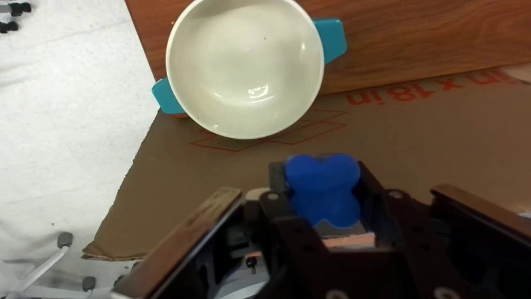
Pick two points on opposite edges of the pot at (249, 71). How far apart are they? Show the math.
Real size ≈ 12.0 cm
Edges: (170, 32), (317, 93)
Size in pixels = sqrt((317 - 170)^2 + (93 - 32)^2) = 159 px
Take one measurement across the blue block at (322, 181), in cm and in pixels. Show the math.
Real size ≈ 3.3 cm
Edges: (322, 155), (322, 220)
Size in pixels = 220 - 155 = 65 px
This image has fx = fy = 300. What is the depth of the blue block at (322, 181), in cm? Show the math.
Depth = focal length * real size / size in pixels = 300 * 3.3 / 65 = 15.2 cm
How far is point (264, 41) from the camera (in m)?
0.27
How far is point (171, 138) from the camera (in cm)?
30.3
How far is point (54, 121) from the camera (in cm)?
120.1
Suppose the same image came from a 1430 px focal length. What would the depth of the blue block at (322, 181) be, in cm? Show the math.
Depth = focal length * real size / size in pixels = 1430 * 3.3 / 65 = 72.6 cm
